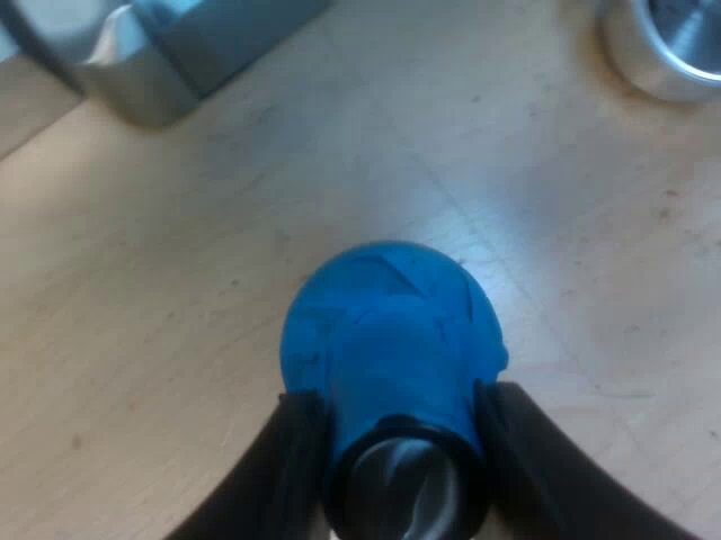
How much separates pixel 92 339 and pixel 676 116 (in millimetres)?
211

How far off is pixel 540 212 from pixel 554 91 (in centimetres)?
4.1

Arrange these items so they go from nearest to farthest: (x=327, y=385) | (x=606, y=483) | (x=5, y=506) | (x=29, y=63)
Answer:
(x=606, y=483)
(x=327, y=385)
(x=29, y=63)
(x=5, y=506)

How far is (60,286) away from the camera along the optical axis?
0.740 feet

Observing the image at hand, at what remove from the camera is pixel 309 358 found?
0.465 feet

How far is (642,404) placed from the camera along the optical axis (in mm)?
239

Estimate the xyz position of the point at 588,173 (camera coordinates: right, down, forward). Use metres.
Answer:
(0.075, -0.039, 0.236)

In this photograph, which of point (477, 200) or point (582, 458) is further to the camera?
point (477, 200)

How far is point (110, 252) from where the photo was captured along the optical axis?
0.226m

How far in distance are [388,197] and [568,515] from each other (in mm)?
167

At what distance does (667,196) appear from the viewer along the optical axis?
238 millimetres

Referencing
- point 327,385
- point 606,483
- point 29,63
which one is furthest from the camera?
point 29,63

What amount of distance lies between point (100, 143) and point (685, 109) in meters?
0.197

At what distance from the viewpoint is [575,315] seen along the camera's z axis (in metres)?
0.237

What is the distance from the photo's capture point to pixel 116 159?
0.740ft

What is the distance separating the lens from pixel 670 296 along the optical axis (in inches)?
9.40

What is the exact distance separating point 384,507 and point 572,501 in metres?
0.026

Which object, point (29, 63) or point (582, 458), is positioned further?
point (29, 63)

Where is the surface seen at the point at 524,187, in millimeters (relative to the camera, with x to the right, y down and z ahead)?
(53, -34, 234)

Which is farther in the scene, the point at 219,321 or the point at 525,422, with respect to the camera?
the point at 219,321

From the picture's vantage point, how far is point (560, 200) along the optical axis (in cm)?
23.5

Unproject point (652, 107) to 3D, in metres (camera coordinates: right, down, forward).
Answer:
(0.097, -0.062, 0.237)

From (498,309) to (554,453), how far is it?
0.480 feet
